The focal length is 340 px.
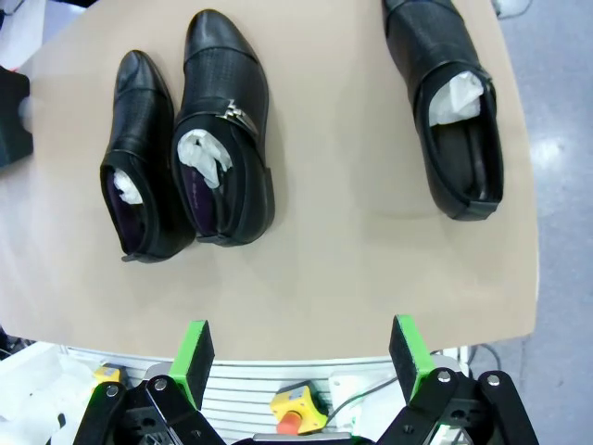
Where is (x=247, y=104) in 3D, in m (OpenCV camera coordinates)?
(-0.047, -0.121, 0.311)

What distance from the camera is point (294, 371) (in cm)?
57.2

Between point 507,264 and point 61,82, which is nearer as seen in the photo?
point 507,264

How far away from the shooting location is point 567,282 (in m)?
1.04

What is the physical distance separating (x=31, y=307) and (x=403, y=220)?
768 millimetres

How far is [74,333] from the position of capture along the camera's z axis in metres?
0.54

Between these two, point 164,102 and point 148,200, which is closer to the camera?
point 148,200

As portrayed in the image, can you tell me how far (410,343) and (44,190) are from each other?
0.63m

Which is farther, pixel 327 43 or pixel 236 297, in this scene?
pixel 236 297

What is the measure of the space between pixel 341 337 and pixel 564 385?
151.4 centimetres

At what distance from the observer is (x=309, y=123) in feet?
1.15

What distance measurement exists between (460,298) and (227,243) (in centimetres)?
25.9

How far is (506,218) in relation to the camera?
31.3cm

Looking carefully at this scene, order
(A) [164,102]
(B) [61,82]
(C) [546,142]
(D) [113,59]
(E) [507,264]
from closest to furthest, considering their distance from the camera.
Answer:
(E) [507,264] → (A) [164,102] → (D) [113,59] → (B) [61,82] → (C) [546,142]

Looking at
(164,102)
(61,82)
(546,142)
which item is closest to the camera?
(164,102)

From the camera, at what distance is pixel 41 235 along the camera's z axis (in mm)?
514

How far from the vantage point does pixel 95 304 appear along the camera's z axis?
49.8 cm

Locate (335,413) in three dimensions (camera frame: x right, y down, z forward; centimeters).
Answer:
(7.1, 33.3, 54.3)

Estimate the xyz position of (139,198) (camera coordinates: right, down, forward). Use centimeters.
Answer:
(-17.5, -3.4, 34.8)

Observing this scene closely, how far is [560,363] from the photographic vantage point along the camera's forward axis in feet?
3.56

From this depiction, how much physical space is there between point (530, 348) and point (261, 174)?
1.41m

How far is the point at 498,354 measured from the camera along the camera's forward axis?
117.2 cm

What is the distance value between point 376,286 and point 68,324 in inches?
22.75
